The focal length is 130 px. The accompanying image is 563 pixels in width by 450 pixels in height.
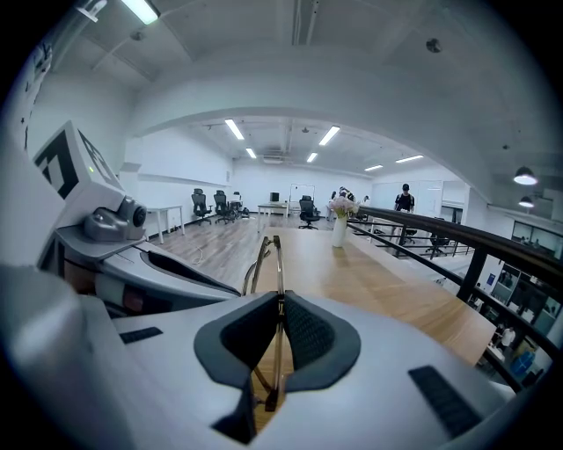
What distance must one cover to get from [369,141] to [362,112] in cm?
297.4

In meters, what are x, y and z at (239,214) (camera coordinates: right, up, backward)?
(-1.774, 0.499, -5.211)

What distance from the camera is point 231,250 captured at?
232.8 centimetres

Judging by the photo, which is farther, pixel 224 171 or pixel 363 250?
pixel 224 171

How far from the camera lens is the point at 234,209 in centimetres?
485.8

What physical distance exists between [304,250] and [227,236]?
2781 millimetres

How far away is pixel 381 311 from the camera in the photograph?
26.7 cm

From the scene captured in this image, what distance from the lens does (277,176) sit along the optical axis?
5.399 meters

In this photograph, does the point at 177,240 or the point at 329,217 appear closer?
the point at 177,240

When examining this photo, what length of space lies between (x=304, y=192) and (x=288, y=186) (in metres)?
0.714

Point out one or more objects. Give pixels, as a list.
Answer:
- glasses [281,267]

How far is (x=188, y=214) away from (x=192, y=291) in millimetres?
4500

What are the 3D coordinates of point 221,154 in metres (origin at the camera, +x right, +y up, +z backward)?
(-2.506, 2.911, -4.673)

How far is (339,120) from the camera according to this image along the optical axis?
1400mm

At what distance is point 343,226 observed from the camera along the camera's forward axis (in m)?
0.724

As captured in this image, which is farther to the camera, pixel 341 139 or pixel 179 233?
pixel 341 139

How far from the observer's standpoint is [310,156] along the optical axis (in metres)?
4.950

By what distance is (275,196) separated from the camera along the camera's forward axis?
5438 millimetres
